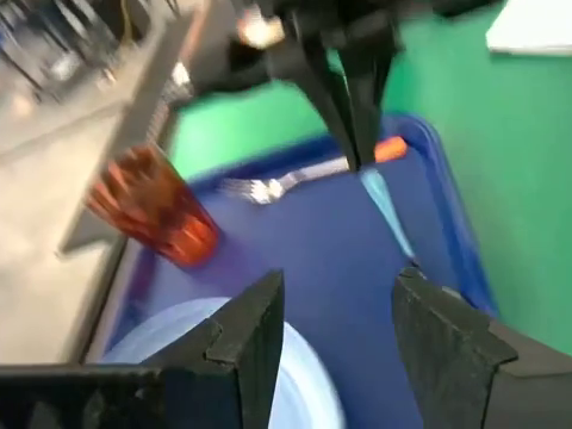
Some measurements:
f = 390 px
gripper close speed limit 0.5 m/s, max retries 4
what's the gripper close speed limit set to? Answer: The gripper close speed limit is 0.5 m/s.
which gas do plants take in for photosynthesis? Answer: Carbon dioxide
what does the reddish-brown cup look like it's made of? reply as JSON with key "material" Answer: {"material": "translucent plastic"}
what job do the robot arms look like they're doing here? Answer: They seem to be arranging or clearing tableware on a tray.
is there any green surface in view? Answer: Yes, there is.
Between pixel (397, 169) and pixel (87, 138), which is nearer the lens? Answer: Pixel (397, 169)
